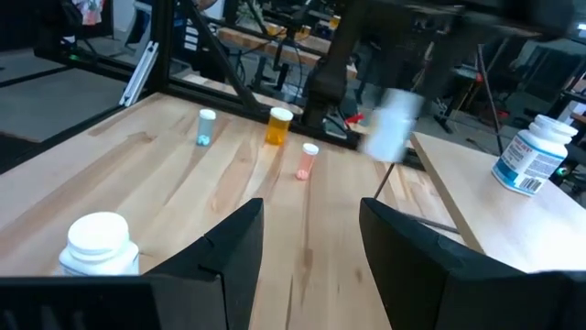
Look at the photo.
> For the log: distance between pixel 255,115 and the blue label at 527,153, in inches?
20.1 inches
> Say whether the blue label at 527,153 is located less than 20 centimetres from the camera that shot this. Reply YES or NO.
NO
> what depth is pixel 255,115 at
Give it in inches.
27.2 inches
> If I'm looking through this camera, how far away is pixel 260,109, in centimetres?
69.3 centimetres
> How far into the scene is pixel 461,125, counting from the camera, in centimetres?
368.8 centimetres
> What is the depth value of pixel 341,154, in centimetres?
66.0 centimetres
